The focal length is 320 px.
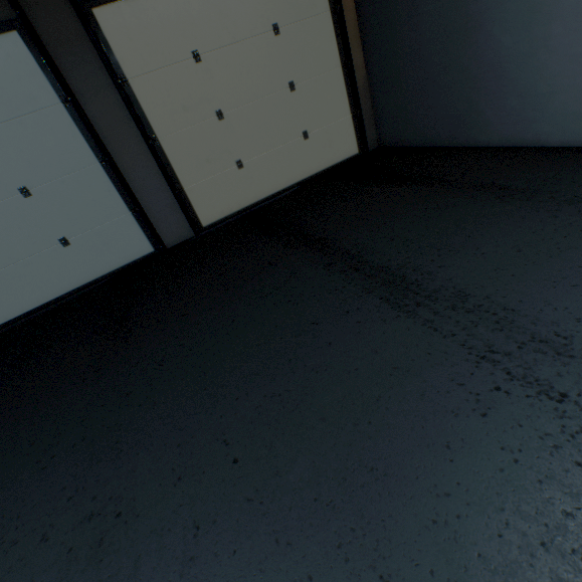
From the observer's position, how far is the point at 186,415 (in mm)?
1506

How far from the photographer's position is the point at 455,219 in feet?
7.11

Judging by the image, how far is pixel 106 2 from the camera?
278cm

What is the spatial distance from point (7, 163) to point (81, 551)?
126 inches

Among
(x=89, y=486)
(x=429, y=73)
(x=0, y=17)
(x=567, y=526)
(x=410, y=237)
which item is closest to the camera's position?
(x=567, y=526)

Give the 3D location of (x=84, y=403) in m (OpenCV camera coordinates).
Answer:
(-1.17, 0.64, 1.84)

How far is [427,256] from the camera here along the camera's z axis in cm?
192

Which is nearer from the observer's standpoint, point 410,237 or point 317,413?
point 317,413

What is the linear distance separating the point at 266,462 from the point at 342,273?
1.24 m

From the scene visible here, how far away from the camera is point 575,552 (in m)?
0.74

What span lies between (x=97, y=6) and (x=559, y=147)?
3.98 m

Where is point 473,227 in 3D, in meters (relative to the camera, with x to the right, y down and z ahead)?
(1.16, -0.40, 2.01)

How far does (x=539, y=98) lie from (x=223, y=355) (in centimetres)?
309

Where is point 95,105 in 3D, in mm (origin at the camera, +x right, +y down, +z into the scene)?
(-1780, -1696, 3011)

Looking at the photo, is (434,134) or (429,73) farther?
(434,134)

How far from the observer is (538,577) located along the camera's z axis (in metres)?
0.72

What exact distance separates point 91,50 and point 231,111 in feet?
4.15

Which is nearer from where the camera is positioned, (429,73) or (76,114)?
(76,114)

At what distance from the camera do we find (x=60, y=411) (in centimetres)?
185

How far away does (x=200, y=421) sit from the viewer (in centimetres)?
145

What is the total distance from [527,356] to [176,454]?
1442 millimetres

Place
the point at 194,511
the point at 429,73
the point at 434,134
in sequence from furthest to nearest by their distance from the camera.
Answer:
the point at 434,134 → the point at 429,73 → the point at 194,511

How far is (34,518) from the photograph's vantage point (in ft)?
4.32
